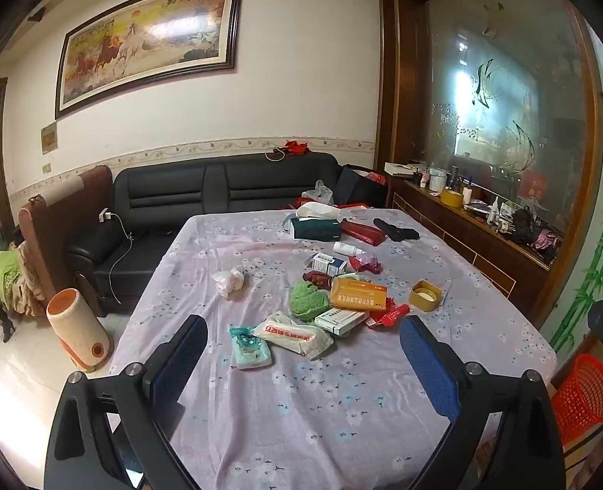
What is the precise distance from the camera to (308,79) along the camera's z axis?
5.222 ft

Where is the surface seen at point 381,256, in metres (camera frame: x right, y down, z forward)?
(0.229, 0.033, 0.668)

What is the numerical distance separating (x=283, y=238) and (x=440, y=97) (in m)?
1.227

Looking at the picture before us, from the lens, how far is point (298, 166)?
1699 mm

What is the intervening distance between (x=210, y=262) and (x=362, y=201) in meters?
1.217

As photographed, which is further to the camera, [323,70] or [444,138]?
[323,70]

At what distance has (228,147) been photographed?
1.752 meters

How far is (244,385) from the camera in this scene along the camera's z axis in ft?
1.006

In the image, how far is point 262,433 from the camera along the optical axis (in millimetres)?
240

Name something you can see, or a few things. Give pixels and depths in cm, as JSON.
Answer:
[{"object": "lilac flowered cloth", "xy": [306, 412], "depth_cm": 27.4}, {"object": "teal wipes pack", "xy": [251, 347], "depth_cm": 35.2}, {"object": "dark green tissue box", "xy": [316, 228], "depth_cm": 71.4}, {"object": "white bottle", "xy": [345, 247], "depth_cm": 65.9}, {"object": "cluttered wooden sideboard", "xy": [475, 239], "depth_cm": 76.7}, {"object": "red pouch", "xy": [363, 232], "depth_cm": 77.1}]

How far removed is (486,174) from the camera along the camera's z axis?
2.731ft

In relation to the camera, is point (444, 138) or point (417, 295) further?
point (444, 138)

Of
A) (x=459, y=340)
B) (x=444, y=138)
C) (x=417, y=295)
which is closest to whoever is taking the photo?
(x=459, y=340)

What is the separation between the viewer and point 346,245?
0.664 metres

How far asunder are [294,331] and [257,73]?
189.8 cm

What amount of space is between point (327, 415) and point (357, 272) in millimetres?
380

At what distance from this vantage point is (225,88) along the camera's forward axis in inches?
60.24

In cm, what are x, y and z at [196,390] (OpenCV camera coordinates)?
(-15.8, 21.6, 28.7)
